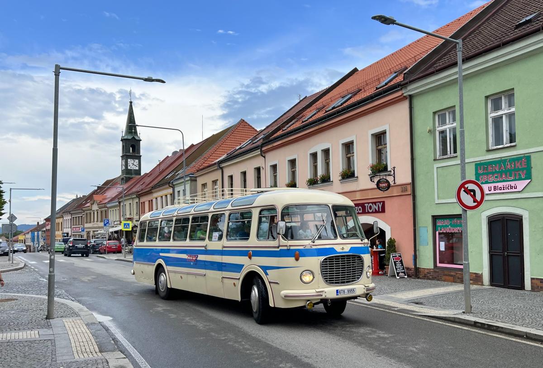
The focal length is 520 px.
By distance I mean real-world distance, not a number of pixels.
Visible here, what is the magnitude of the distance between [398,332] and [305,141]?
56.6 feet

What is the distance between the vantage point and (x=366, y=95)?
21234 millimetres

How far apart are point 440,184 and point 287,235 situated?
8.67m

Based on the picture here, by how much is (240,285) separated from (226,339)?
2041 mm

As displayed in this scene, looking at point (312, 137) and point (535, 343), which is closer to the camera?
point (535, 343)

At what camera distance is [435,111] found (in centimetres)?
1697

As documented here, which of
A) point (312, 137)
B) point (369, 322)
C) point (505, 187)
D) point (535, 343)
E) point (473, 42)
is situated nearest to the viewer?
point (535, 343)

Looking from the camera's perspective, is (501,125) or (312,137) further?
(312,137)

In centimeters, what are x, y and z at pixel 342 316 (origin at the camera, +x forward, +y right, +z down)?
(1065, 146, 273)

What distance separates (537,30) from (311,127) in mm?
12265

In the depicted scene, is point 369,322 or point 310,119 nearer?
point 369,322

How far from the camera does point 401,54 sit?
25.5 metres

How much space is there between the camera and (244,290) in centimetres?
1066

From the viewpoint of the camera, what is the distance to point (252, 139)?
3522cm

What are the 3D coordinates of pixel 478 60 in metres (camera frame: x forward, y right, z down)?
(15.02, 6.00, -3.59)

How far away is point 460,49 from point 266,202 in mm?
5427

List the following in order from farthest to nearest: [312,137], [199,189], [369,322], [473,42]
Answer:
[199,189], [312,137], [473,42], [369,322]

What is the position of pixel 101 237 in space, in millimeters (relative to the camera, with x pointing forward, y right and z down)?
(74625, -24533, 7656)

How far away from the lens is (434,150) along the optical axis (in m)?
16.9

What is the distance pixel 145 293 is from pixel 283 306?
7.33m

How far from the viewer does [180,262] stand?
13.4 meters

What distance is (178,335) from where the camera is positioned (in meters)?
8.96

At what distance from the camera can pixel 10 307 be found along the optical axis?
12.4 m
